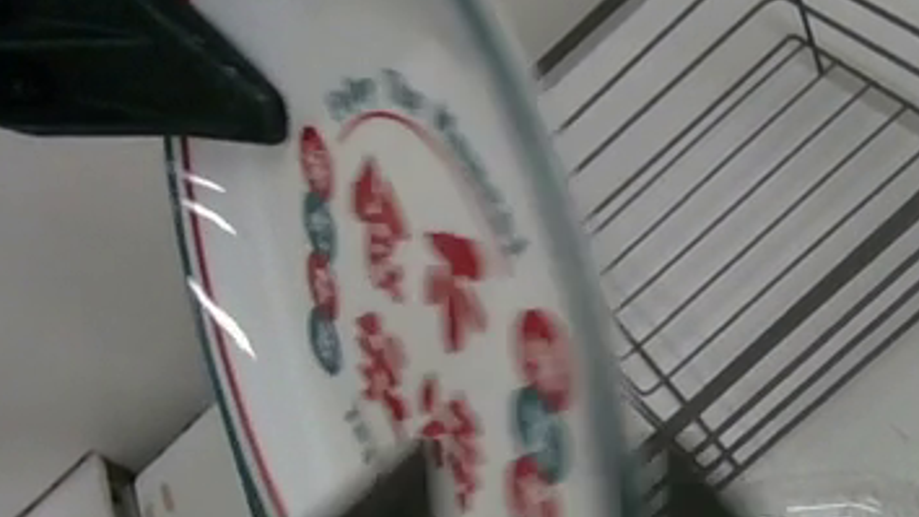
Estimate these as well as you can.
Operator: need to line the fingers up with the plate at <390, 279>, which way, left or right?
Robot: Left.
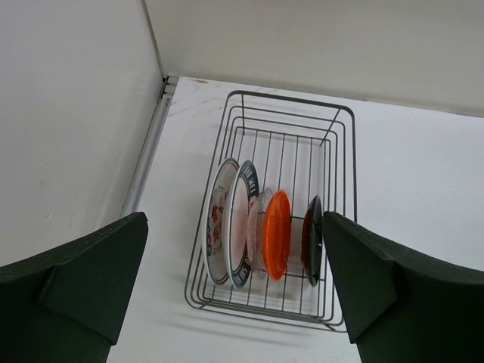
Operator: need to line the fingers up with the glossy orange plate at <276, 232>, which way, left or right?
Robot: Right.
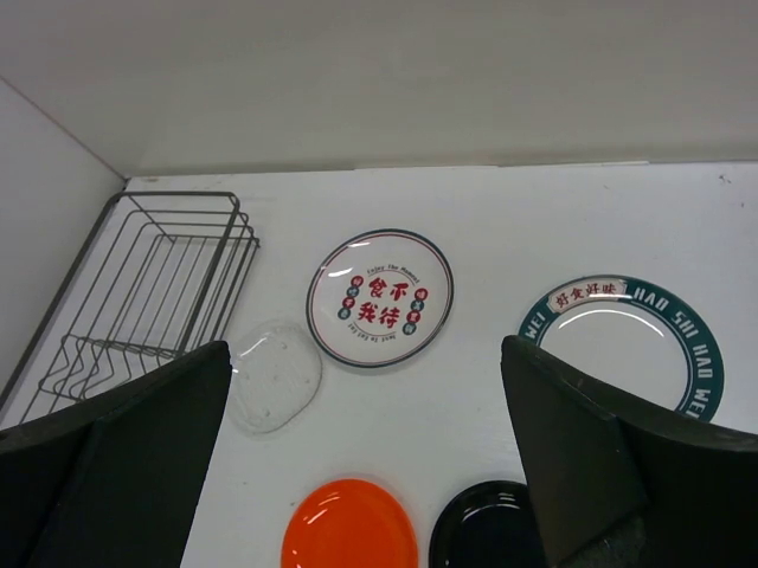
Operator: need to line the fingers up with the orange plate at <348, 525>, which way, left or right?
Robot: Left.
